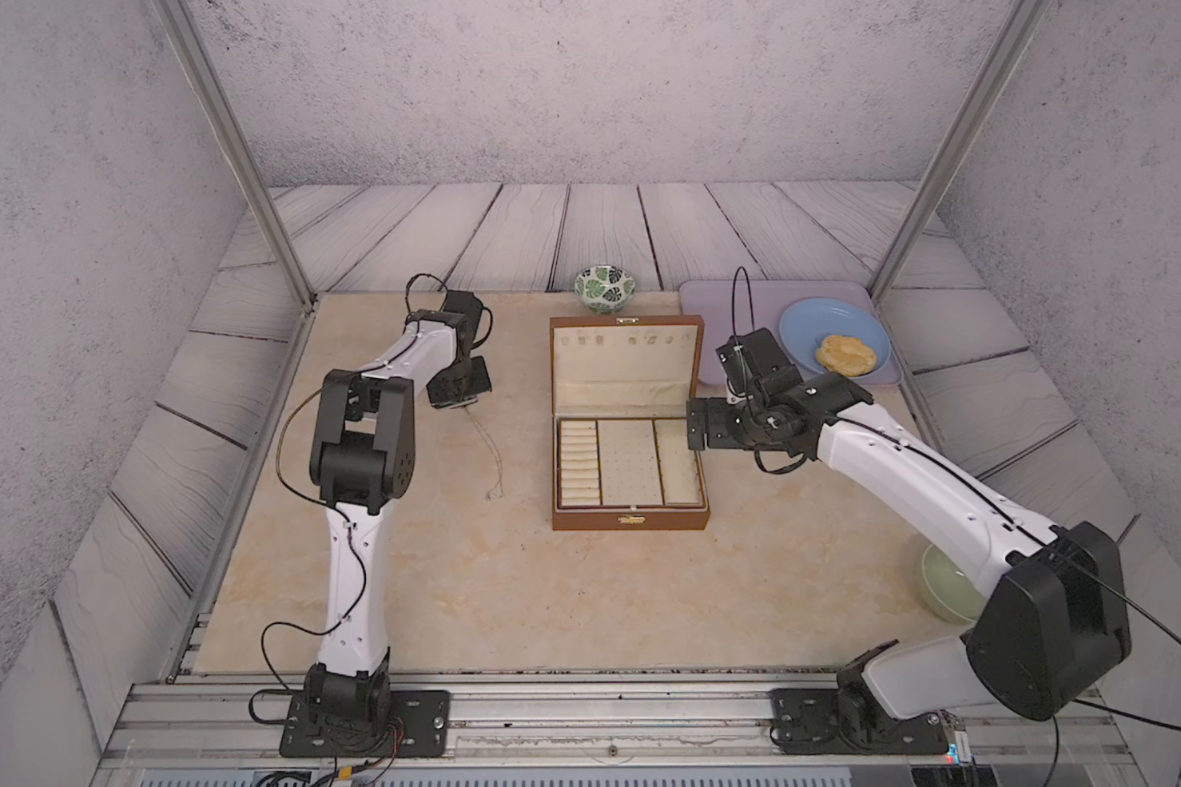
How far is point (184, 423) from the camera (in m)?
0.88
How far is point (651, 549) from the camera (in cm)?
89.0
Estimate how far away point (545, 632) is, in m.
0.82
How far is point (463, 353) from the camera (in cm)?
84.4
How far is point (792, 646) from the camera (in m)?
0.81
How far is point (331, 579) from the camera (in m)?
0.64
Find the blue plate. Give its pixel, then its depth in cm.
(802, 330), 113.1 cm
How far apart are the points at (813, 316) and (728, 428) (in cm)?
53.4
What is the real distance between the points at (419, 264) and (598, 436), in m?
0.53
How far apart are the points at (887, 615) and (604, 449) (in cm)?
45.0
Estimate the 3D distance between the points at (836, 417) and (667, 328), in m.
0.38
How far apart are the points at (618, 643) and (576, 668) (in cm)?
6.4
